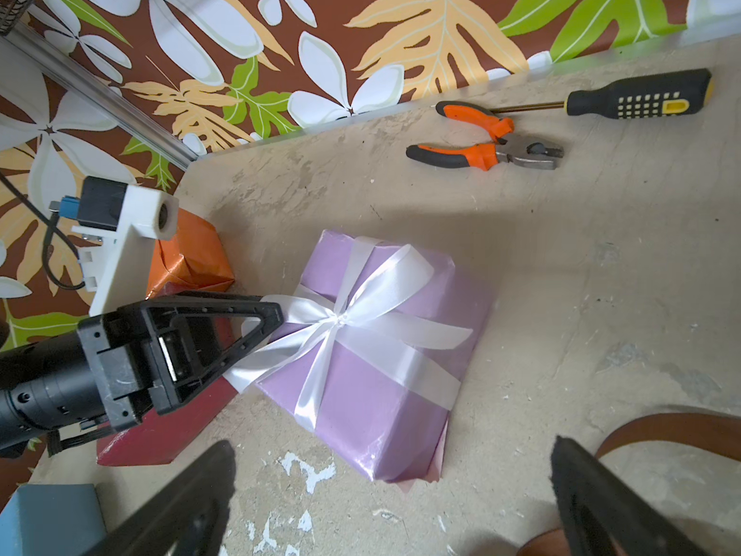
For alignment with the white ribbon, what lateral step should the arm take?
7 millimeters to the left

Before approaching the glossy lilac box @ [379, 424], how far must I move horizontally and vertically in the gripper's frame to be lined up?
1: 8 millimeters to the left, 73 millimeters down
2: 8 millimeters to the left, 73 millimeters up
1

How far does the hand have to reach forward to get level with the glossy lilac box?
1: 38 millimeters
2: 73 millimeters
2

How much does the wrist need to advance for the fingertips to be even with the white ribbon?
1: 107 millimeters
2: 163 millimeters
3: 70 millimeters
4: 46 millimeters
1

